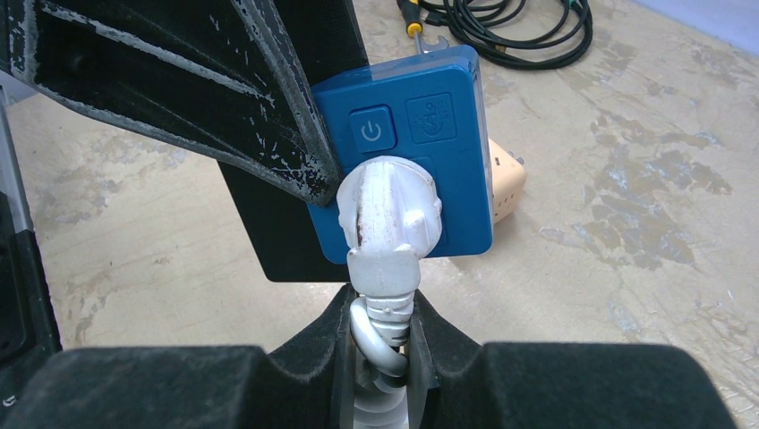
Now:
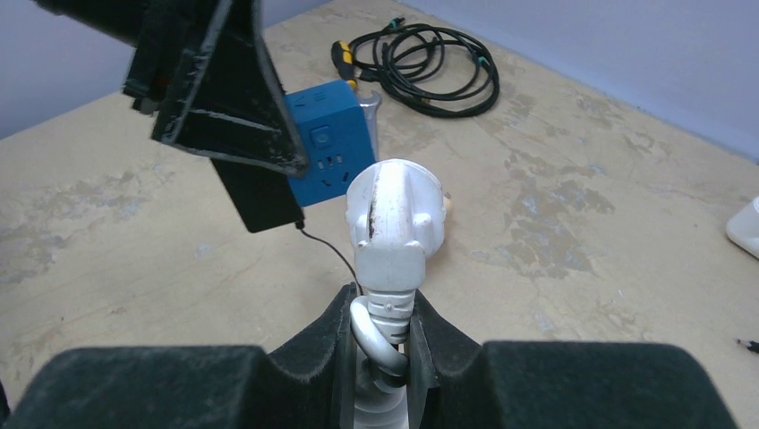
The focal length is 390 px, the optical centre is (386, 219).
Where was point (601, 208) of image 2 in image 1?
[712, 187]
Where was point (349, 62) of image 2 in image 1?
[415, 2]
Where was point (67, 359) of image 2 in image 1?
on the gripper
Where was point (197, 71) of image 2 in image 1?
moved
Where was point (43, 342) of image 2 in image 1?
[93, 285]
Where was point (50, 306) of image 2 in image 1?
[101, 249]
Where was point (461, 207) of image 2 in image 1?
[534, 175]
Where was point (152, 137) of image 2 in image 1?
moved
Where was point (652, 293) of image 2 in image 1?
out of view
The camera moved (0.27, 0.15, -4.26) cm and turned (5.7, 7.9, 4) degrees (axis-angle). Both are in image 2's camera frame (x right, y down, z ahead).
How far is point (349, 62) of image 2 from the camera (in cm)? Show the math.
Same point in image 1: (415, 2)
Lens distortion: small
Without the rotation = (415, 2) rotated by (-5.7, -7.9, -4) degrees = (348, 50)
Shift in y = 50 - 62 = -12 px
Pixels from centre = 50 - 219 = -169 px
Depth = (focal length × move down - pixels from centre × move ahead) / shift = (390 × 0.15 - (-169) × (-4.26)) / (-12) = (58.5 - 719.94) / (-12) = -661.44 / (-12) = 55.1 cm
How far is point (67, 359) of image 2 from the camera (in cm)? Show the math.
Same point in image 1: it moves with the camera, so can't triangulate
Estimated depth ≈ 3.4 cm
